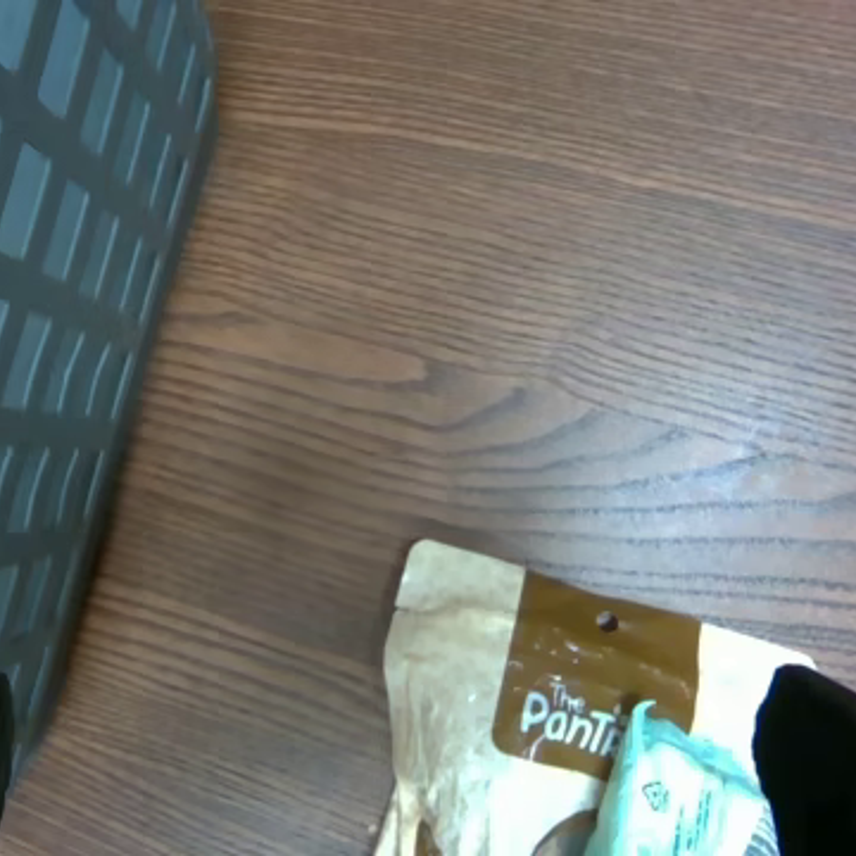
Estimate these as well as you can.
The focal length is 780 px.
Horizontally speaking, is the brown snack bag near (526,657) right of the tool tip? yes
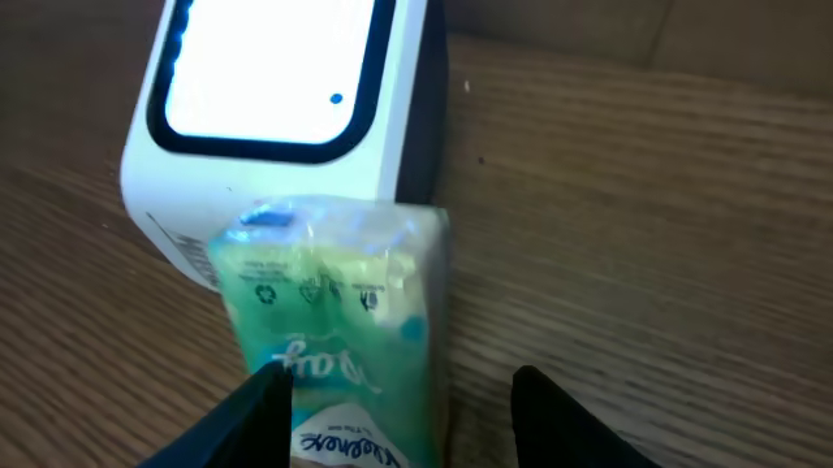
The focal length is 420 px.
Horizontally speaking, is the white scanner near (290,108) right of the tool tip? no
